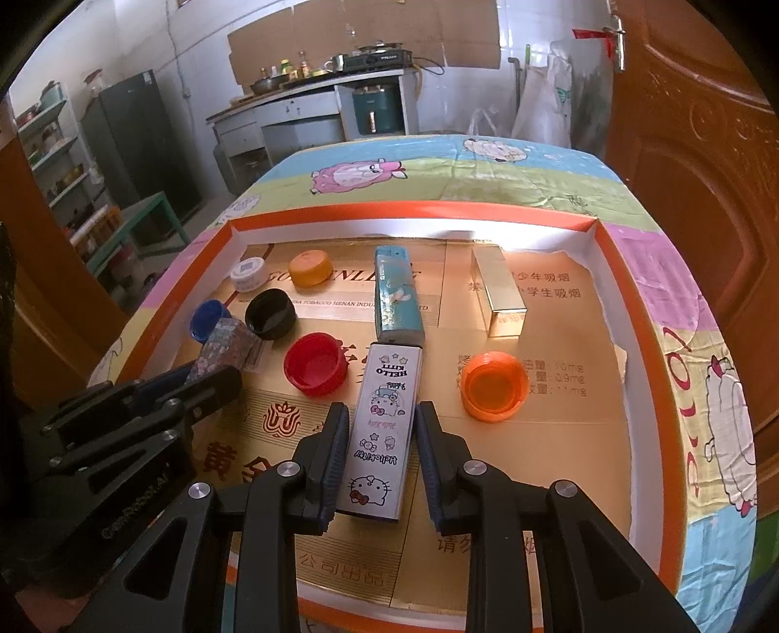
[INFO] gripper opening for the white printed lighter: 2.3 centimetres.
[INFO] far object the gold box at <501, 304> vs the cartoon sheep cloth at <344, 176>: The cartoon sheep cloth.
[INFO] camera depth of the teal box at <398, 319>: 14.6 centimetres.
